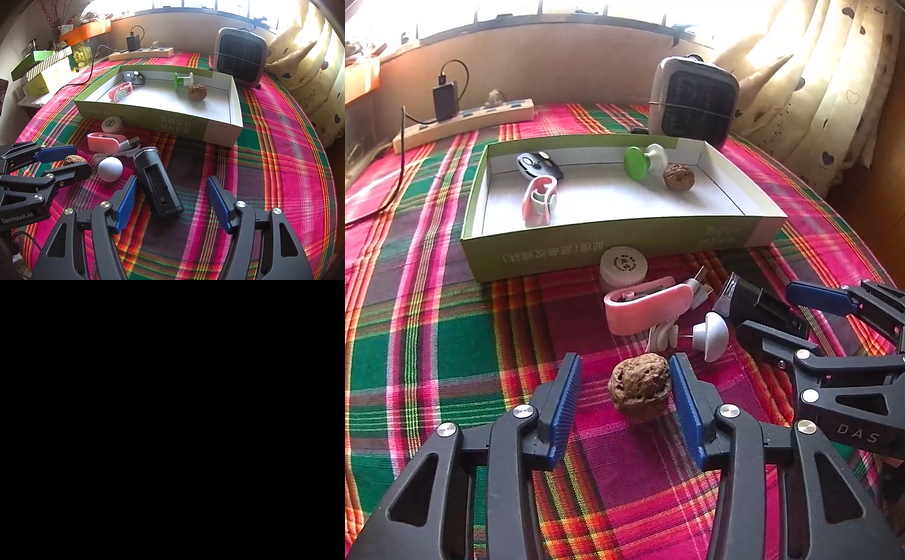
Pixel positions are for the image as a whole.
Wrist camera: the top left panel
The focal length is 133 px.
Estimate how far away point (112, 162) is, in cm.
11.5
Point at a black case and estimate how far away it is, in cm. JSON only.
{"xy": [158, 189], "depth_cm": 10.0}
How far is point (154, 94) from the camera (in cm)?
21.8
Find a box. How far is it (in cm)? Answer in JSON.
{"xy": [150, 114], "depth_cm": 14.2}
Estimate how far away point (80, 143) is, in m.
0.155
